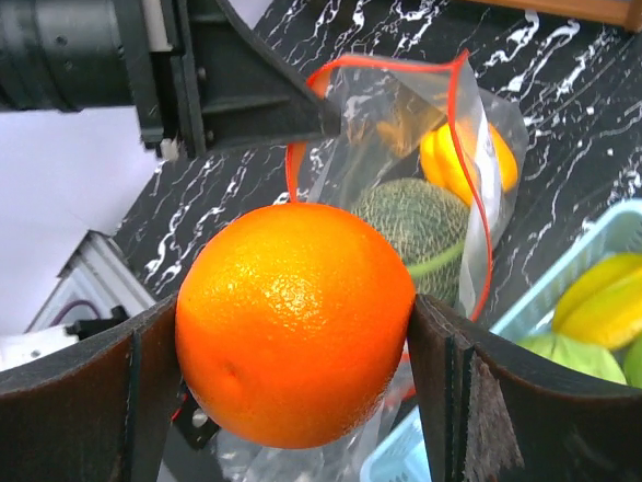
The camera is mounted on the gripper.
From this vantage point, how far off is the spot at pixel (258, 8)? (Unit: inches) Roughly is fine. The camera is 27in from the spot at pixel (258, 8).
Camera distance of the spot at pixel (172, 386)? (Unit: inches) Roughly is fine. About 5in.
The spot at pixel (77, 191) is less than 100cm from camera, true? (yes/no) Yes.
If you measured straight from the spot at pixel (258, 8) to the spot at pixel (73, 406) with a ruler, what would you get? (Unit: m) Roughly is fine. roughly 0.74m
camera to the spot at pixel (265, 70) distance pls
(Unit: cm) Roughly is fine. That's 22cm.
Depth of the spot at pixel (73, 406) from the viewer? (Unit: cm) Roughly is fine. Estimated at 7cm.
